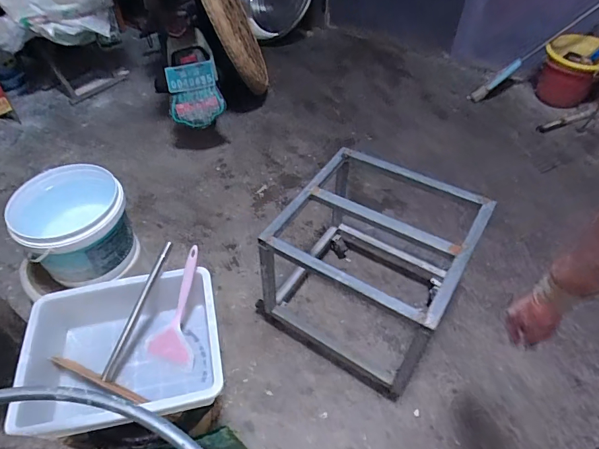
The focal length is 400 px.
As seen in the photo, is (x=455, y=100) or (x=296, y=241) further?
(x=455, y=100)

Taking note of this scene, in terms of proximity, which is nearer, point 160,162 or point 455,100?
point 160,162

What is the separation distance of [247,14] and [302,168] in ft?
3.875

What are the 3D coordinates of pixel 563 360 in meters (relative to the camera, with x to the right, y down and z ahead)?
(0.679, 0.353, 1.116)

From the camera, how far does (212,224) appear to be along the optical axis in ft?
4.675

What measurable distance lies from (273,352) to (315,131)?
1061mm

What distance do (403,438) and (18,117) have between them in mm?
2234

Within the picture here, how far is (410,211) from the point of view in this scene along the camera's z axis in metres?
1.483

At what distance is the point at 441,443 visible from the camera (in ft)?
3.183

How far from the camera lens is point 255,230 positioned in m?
1.428

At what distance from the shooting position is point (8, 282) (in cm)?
122.9

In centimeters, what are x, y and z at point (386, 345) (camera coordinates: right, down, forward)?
(23.0, 32.8, 111.8)

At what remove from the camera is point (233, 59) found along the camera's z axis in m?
1.567

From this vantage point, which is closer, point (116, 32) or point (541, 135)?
point (541, 135)

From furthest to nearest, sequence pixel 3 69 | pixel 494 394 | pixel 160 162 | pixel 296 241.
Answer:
pixel 3 69 > pixel 160 162 > pixel 296 241 > pixel 494 394

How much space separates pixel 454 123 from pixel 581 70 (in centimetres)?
52.0

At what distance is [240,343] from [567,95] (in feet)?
5.737

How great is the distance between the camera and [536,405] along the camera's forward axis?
1048mm

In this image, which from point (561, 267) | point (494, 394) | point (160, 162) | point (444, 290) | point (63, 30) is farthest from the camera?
point (63, 30)

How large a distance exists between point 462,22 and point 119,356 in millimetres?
1979

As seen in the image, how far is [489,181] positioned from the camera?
1569 millimetres

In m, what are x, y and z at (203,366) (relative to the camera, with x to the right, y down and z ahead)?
(-0.197, 0.288, 0.800)

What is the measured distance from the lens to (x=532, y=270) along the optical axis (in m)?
1.338
